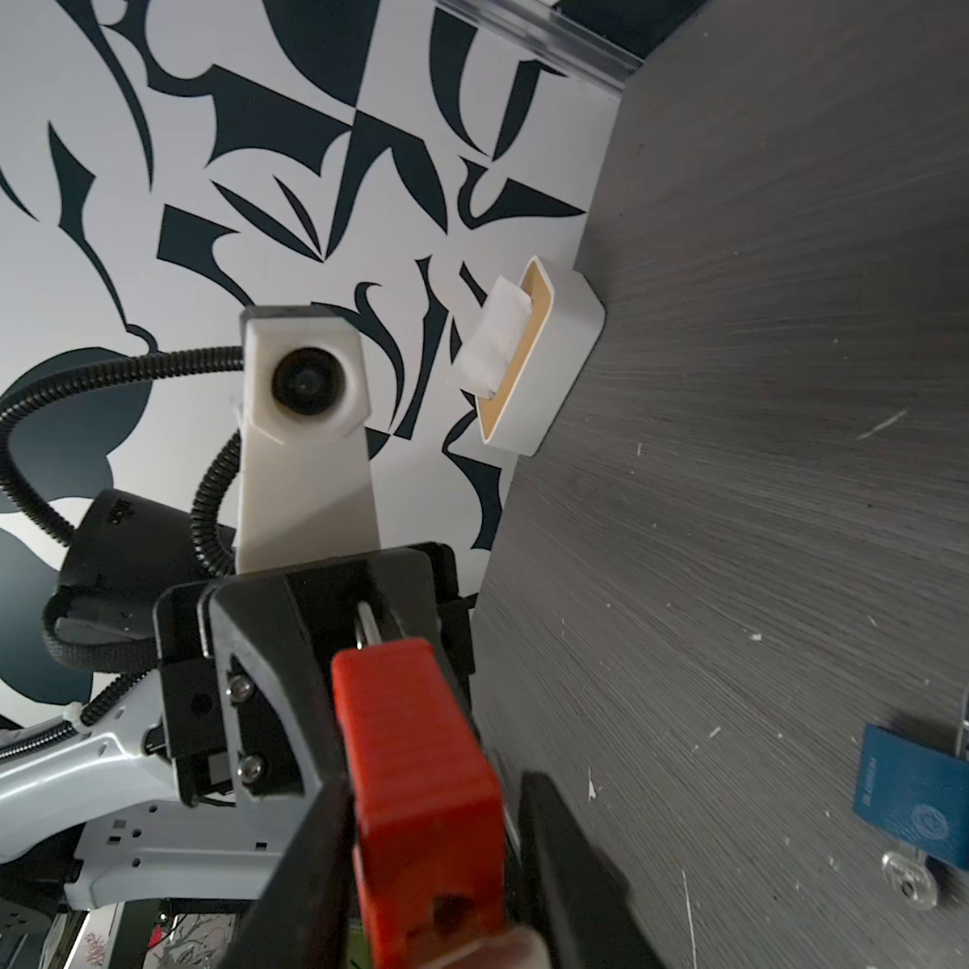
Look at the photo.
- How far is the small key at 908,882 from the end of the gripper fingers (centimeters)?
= 22.5
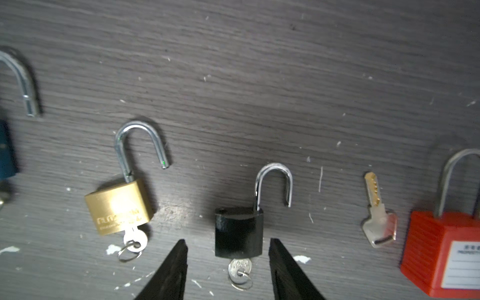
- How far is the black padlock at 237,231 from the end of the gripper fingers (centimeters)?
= 1.3
